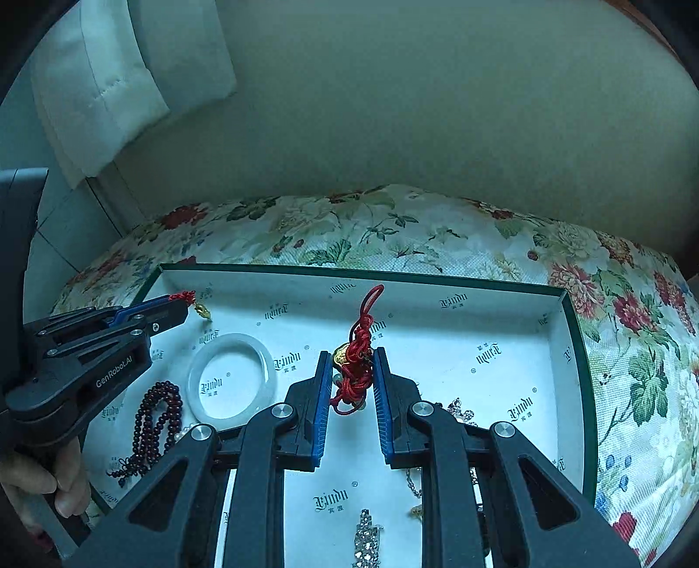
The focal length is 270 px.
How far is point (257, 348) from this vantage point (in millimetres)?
168

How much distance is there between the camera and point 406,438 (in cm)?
7.0

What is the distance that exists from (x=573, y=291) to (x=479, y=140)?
21.8cm

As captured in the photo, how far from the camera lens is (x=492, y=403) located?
13.2cm

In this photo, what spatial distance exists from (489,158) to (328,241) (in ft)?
0.81

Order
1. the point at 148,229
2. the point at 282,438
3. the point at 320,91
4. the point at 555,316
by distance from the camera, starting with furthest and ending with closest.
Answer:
the point at 148,229 → the point at 320,91 → the point at 555,316 → the point at 282,438

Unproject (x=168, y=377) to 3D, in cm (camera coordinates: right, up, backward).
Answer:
(-14.5, -6.7, -16.7)

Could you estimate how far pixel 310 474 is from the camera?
0.398 feet

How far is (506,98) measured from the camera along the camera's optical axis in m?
0.22

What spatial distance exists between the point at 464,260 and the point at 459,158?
0.19 meters

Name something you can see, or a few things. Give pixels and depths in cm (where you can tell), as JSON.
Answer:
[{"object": "dark red bead string", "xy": [157, 420]}, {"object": "pale wall", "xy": [437, 109], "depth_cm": 26.0}, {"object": "white bangle", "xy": [232, 376]}]

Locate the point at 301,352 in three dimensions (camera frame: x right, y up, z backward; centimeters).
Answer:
(-3.3, -4.0, -17.1)

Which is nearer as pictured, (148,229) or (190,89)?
(190,89)

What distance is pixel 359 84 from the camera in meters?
0.25

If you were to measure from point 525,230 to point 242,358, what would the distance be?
293 millimetres

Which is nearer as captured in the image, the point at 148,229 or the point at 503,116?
the point at 503,116

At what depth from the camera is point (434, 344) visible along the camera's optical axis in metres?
0.16

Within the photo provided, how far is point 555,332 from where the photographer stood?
140 mm
